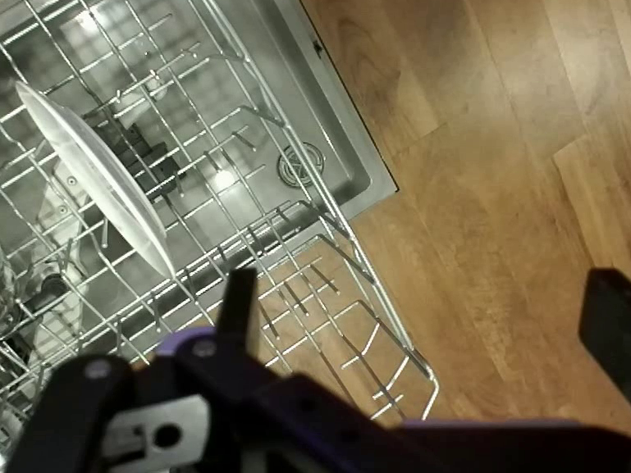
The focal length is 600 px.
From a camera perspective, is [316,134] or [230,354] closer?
[230,354]

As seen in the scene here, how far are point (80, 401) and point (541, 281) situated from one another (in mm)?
1548

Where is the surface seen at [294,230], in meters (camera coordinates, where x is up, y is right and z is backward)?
(0.010, -0.035, -1.036)

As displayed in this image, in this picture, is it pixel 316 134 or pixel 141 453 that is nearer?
pixel 141 453

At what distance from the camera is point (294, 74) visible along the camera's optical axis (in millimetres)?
1002

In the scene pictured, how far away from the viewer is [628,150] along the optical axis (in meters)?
1.47

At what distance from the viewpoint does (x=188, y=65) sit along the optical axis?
97.3cm

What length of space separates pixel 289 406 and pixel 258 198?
0.98 m

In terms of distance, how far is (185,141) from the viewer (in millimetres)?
998

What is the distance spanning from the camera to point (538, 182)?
4.687 ft

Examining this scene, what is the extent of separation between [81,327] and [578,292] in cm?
131.4

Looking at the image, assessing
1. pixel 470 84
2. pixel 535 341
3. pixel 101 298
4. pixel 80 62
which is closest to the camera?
pixel 101 298

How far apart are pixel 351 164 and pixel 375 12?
359mm

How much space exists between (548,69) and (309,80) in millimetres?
648

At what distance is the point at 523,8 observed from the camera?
4.221 ft

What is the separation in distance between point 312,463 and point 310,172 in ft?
1.46

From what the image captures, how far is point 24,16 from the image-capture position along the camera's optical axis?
0.91 meters

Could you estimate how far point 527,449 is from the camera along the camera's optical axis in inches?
3.63

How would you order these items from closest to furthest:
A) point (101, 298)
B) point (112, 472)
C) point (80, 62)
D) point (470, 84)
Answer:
point (112, 472) < point (101, 298) < point (80, 62) < point (470, 84)

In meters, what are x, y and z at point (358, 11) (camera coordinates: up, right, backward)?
(0.450, 0.085, -1.197)

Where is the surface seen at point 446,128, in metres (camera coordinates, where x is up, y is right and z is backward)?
(0.239, 0.288, -1.324)

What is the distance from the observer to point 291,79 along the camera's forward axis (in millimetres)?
1004

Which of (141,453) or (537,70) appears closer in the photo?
(141,453)
